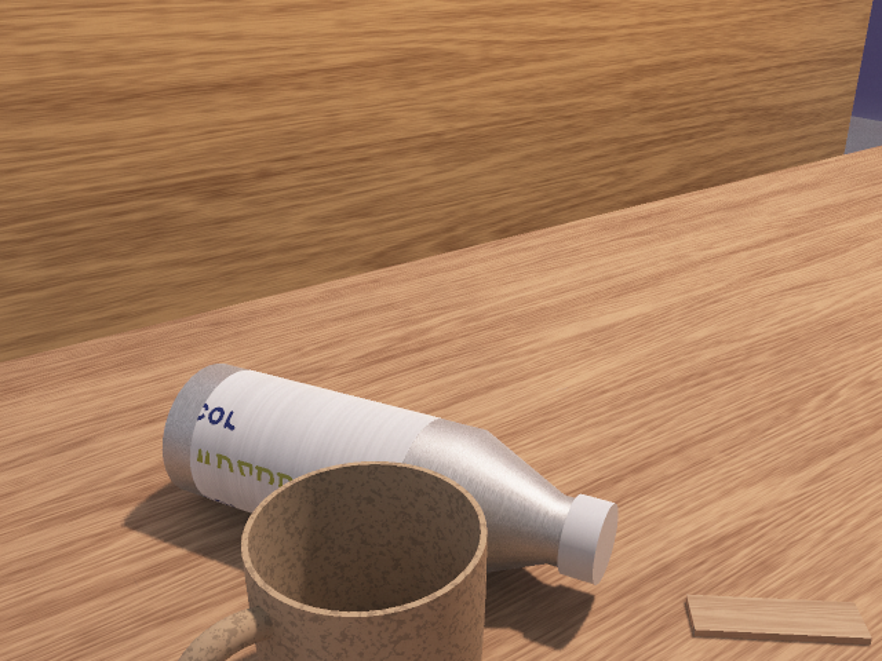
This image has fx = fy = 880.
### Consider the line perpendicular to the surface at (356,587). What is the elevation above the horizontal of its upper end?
3°

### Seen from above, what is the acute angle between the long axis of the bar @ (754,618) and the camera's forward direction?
85°

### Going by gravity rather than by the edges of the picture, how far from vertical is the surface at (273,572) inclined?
1°

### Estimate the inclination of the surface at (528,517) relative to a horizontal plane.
51°

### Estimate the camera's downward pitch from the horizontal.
25°

